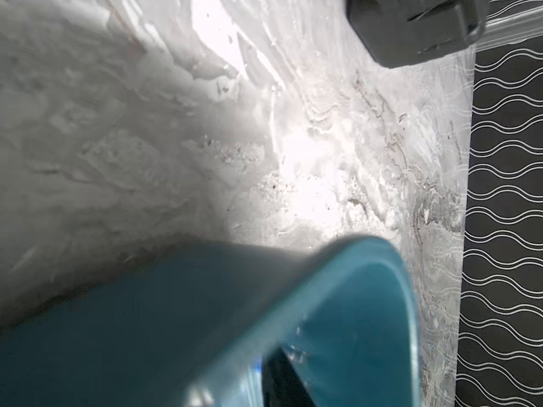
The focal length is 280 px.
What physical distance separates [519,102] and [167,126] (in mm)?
741

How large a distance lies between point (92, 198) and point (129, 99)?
0.032 meters

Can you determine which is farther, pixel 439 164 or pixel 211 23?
pixel 439 164

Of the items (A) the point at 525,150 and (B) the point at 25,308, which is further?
(A) the point at 525,150

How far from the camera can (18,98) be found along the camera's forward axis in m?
0.061

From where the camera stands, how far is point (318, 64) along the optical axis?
0.550 ft

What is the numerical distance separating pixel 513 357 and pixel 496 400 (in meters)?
0.089

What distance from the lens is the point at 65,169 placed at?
0.070 m

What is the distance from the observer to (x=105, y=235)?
0.079 metres

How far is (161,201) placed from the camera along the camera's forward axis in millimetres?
94

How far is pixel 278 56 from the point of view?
0.458ft

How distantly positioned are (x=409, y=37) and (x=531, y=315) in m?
0.627

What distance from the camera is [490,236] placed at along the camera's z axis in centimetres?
63.7

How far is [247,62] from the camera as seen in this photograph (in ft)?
0.404

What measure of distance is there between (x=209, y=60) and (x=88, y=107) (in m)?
0.051

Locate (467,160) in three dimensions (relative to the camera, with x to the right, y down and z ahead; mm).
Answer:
(358, -76, 591)

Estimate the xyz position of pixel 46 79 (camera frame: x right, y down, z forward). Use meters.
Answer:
(-0.060, -0.031, 0.065)

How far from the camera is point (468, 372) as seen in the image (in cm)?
65.3

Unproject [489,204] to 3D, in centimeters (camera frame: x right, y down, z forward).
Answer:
(42.8, 0.2, 64.0)

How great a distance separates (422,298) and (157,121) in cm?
39.6

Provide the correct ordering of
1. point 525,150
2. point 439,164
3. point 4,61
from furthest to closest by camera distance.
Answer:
point 525,150, point 439,164, point 4,61

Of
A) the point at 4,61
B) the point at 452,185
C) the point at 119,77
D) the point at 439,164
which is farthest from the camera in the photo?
the point at 452,185
